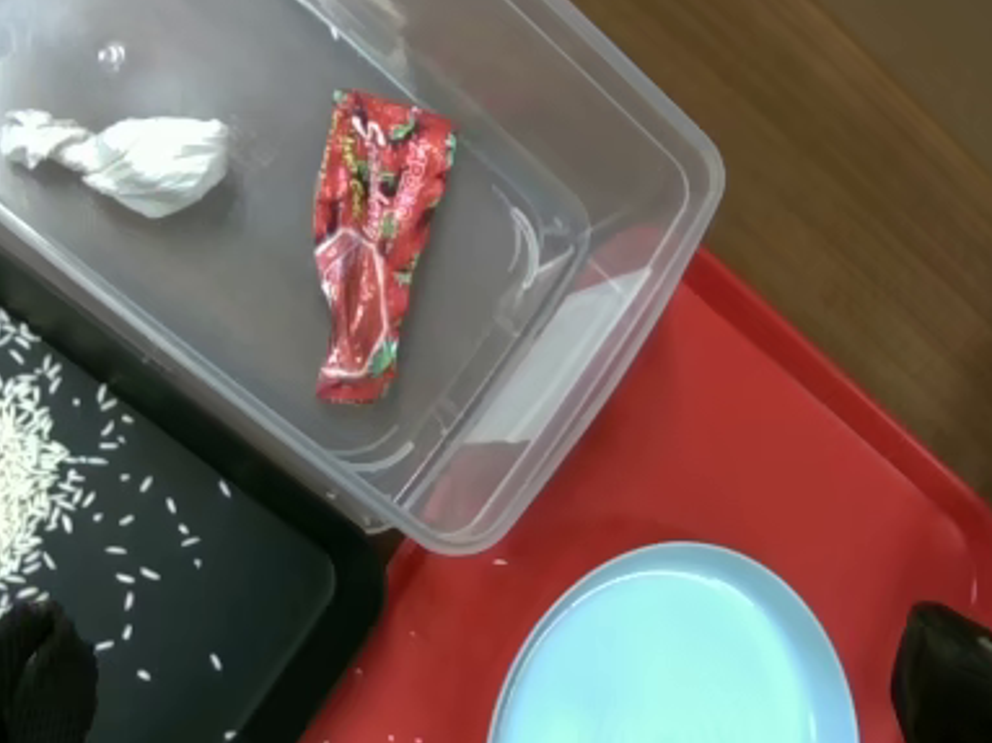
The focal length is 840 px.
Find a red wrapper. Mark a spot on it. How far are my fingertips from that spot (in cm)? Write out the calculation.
Where the fingertips would meet: pixel (485, 646), depth ≈ 9.5 cm
Red wrapper: pixel (392, 143), depth ≈ 36.3 cm
Ahead = object depth - fingertip depth = 36.3 - 9.5 = 26.8 cm
Right of the fingertips ≈ -4.3 cm
Down from the fingertips ≈ -12.2 cm
Total distance = √(ahead² + right² + down²) = √(26.8² + (-4.3)² + (-12.2)²) = 29.8 cm
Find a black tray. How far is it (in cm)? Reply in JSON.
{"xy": [275, 607], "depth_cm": 31.9}
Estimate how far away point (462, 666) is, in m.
0.341
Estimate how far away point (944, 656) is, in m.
0.085
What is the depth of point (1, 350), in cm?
30.1
